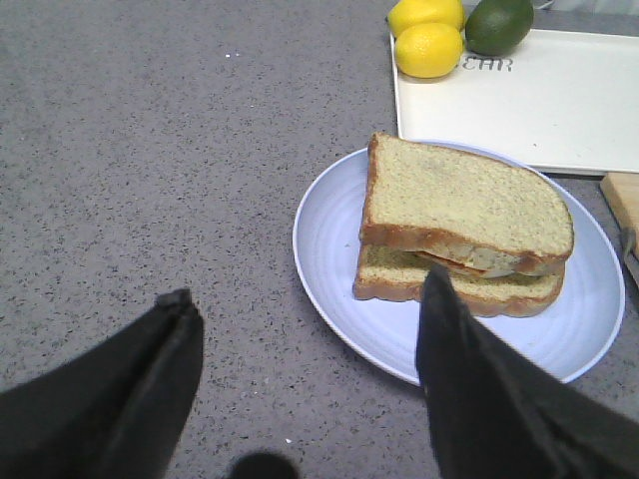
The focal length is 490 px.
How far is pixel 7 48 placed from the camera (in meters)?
0.557

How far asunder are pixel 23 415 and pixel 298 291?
0.281 meters

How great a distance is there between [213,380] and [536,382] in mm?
250

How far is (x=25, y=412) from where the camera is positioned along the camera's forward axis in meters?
0.065

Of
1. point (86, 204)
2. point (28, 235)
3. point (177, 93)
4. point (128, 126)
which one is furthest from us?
point (177, 93)

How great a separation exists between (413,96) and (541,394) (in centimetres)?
47.6

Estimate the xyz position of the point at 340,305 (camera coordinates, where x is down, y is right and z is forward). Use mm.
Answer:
(59, 14, 325)

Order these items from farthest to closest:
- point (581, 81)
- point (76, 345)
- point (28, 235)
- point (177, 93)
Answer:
point (581, 81) > point (177, 93) > point (28, 235) > point (76, 345)

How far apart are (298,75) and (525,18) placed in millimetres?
260

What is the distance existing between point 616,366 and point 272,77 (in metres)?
0.413

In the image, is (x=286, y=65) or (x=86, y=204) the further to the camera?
(x=286, y=65)

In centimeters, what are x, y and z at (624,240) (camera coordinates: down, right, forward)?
(1.8, 23.6, 38.3)

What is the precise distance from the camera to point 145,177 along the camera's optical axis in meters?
0.418

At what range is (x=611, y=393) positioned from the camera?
30.6 cm

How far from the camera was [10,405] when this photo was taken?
66 mm

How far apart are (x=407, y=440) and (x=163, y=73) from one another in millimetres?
440

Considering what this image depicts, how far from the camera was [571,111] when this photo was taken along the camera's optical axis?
20.14 inches

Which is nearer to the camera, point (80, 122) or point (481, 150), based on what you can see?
point (481, 150)

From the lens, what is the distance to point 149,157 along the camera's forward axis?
43.6cm

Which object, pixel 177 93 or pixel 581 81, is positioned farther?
pixel 581 81

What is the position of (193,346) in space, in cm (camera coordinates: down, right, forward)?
(2.7, -2.7, 10.3)

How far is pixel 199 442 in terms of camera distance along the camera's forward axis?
27.0 centimetres

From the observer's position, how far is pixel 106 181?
0.412 metres
